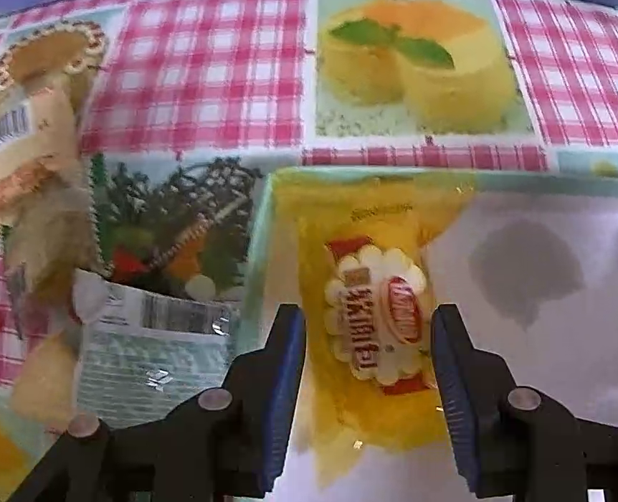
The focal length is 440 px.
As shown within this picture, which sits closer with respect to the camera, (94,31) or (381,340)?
(381,340)

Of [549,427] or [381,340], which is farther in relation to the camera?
[381,340]

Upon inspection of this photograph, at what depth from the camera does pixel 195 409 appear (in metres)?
0.079

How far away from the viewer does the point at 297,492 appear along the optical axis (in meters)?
0.156

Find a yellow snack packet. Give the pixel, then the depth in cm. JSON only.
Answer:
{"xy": [374, 322], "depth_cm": 12.9}

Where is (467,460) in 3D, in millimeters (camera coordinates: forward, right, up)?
(73, 29, -41)

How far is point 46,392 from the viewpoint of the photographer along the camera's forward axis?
5.57 inches

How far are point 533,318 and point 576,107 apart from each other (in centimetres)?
12.7

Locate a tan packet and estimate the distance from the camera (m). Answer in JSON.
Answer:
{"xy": [8, 157], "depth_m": 0.172}

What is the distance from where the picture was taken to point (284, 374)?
94mm

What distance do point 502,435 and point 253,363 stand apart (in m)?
0.054

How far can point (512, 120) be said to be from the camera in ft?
0.664

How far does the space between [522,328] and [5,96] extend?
0.331m

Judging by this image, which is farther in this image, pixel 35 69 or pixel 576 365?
pixel 35 69

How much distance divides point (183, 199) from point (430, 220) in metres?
0.115

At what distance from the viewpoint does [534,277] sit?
0.176m

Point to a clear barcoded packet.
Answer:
(152, 329)

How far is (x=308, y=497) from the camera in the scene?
0.508 ft

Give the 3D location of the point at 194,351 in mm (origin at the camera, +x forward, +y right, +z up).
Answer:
(150, -41, -36)

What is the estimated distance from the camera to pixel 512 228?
0.600 feet
